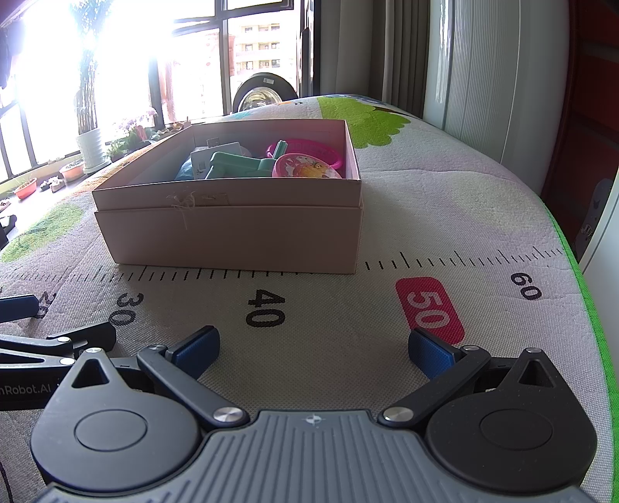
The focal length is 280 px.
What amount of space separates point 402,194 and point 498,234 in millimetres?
108

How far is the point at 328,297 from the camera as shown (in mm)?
175

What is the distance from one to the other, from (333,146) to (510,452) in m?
0.31

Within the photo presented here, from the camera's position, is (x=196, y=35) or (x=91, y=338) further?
(x=196, y=35)

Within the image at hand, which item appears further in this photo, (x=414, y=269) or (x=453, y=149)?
(x=453, y=149)

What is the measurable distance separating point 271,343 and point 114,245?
0.474ft

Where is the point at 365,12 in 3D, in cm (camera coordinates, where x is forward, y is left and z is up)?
(61.0, -15.2, 72.6)

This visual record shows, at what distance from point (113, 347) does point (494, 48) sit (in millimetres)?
703

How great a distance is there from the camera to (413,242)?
223 millimetres

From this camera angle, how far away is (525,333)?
0.15m

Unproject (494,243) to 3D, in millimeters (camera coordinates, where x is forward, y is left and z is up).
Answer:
(226, -164, 14)

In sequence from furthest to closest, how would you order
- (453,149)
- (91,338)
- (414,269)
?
1. (453,149)
2. (414,269)
3. (91,338)

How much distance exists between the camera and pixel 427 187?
300 mm

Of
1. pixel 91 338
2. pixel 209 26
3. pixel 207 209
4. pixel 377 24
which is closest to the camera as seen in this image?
pixel 91 338

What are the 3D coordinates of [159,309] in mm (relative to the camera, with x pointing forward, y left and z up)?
(162, 98, -32)

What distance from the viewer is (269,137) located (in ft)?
0.98

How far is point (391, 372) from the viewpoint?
0.437 ft

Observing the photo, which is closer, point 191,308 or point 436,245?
point 191,308

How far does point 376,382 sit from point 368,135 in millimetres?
381

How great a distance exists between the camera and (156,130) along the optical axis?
2.09m

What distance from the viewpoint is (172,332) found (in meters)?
0.15

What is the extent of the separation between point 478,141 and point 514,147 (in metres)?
0.08

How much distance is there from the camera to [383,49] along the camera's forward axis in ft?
2.16
